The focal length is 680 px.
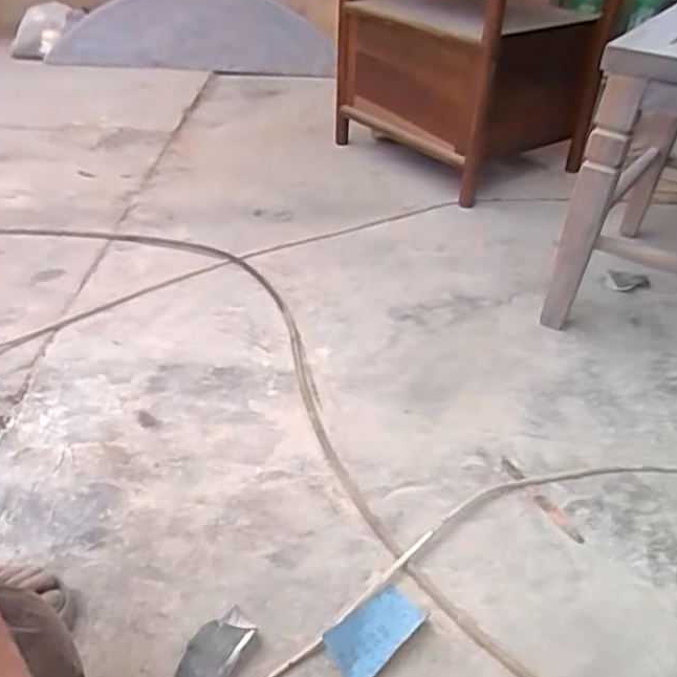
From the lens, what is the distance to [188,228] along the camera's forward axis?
149.4 centimetres

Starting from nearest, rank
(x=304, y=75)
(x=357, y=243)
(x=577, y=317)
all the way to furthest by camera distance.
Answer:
(x=577, y=317)
(x=357, y=243)
(x=304, y=75)

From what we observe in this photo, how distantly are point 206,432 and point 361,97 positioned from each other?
3.804 ft

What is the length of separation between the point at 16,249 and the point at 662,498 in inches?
50.16

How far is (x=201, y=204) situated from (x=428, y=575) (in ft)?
3.64

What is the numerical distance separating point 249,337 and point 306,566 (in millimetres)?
470

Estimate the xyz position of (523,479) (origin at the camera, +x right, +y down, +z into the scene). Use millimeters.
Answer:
(246, 189, 911)

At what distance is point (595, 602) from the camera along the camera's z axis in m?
0.76

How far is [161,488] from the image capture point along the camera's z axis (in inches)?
34.69

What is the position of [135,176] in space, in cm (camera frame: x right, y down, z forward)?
(-51.8, -41.1, 174.1)

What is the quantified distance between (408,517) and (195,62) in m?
2.15

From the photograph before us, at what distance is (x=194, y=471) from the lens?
35.62 inches

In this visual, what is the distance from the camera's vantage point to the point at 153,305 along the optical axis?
123.9 cm

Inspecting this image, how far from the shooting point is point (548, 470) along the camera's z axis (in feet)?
3.05

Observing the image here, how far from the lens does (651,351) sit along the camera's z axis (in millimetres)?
1154

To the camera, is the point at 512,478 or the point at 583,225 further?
the point at 583,225

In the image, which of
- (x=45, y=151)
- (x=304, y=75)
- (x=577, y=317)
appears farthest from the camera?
(x=304, y=75)

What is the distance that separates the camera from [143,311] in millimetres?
1223

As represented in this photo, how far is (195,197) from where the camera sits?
1.66m

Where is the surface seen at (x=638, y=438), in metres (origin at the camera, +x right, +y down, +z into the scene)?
(0.431, 0.145, 0.985)

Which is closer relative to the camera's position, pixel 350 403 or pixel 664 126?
pixel 350 403

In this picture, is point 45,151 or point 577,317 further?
point 45,151

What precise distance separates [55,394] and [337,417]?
1.442ft
